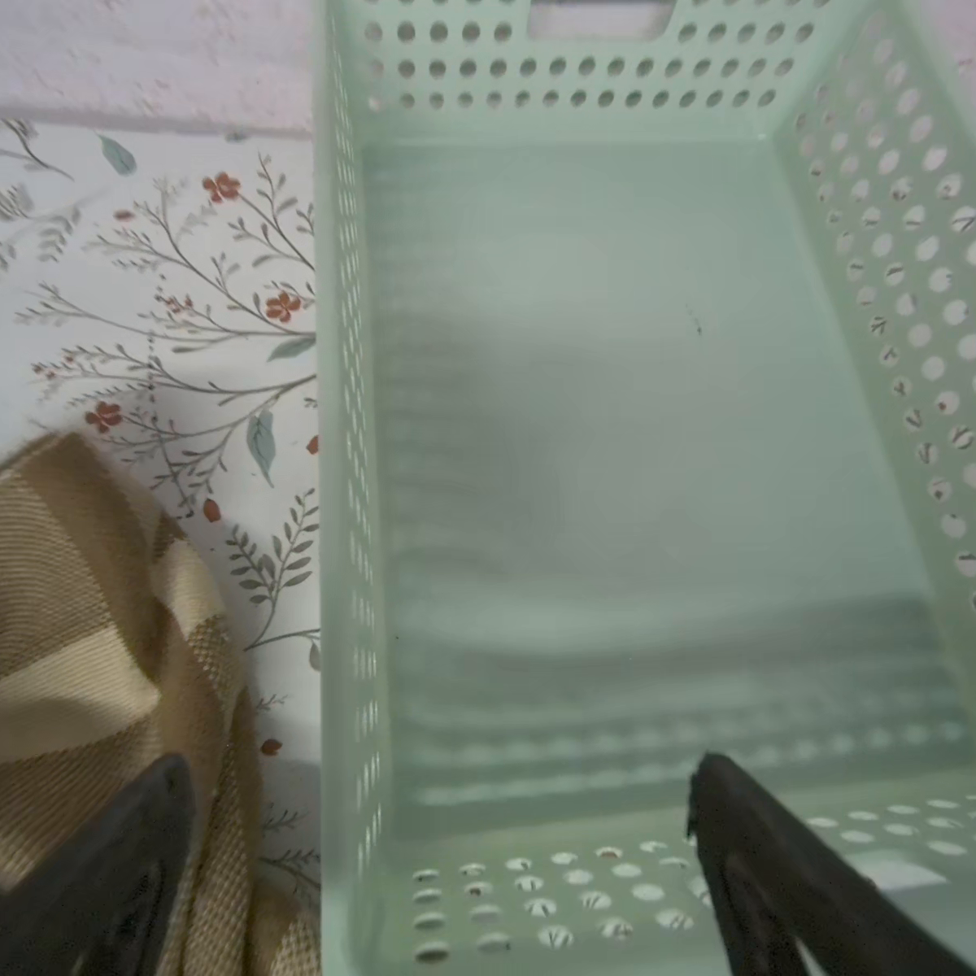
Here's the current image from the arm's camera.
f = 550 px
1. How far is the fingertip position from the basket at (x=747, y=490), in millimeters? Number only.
204
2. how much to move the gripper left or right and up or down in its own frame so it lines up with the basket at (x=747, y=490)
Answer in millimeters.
right: 132, down: 24
